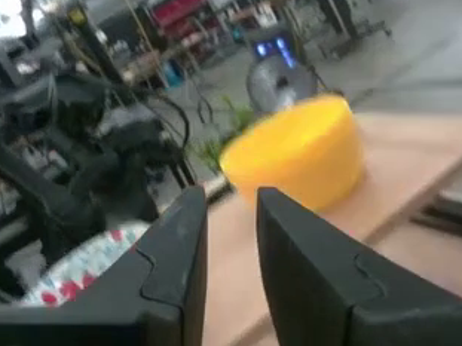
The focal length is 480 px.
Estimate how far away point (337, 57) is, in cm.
489.5
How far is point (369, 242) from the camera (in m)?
0.328
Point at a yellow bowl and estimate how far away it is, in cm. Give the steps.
Position in the image: (293, 155)
Edges: (236, 187), (357, 138)
Size in pixels = √((357 − 236)² + (187 − 138)²) = 131 px
Actual size ≈ 10.3 cm
Depth = focal length × actual size ÷ size in pixels = 480 × 10.3 ÷ 131 = 37.7 cm
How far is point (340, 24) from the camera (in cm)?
484.9
